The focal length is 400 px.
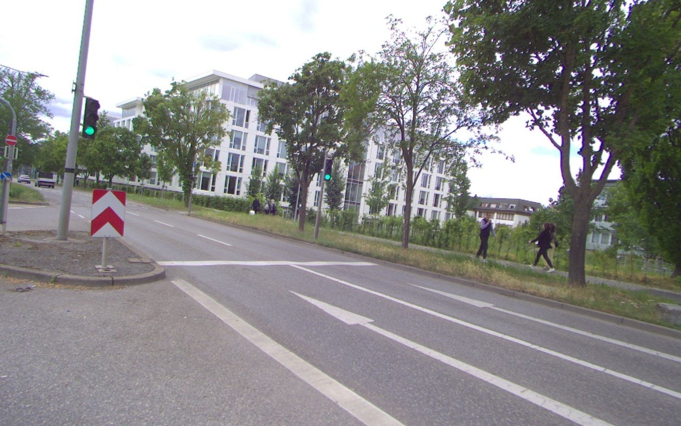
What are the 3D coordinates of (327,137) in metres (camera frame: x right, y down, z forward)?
(-0.66, -3.59, 20.08)

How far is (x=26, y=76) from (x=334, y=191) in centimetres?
3153

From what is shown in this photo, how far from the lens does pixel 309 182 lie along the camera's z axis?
820 inches

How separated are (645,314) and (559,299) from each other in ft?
4.75

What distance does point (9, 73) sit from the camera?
127 feet

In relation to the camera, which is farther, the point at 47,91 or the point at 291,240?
the point at 47,91

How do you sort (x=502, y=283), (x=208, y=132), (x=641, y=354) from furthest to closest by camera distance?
(x=208, y=132) → (x=502, y=283) → (x=641, y=354)

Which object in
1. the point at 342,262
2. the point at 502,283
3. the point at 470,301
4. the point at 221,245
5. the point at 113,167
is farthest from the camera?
the point at 113,167

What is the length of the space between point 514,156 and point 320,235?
949 cm

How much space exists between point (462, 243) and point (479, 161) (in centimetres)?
651

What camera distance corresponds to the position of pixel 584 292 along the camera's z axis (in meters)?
9.23

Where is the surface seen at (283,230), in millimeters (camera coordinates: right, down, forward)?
(-2914, 874, 20527)

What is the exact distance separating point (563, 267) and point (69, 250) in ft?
55.1

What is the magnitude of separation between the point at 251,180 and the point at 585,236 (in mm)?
53600

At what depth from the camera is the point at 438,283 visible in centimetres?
992

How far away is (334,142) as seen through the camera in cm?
2107

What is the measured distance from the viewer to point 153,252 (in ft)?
32.9

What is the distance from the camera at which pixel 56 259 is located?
23.1 feet

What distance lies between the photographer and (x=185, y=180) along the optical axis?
35531 millimetres

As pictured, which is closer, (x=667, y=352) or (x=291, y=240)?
(x=667, y=352)

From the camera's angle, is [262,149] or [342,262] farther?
[262,149]

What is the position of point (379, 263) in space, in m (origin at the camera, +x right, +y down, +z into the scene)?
(1.18, 1.49, 12.15)

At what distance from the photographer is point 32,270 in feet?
19.8
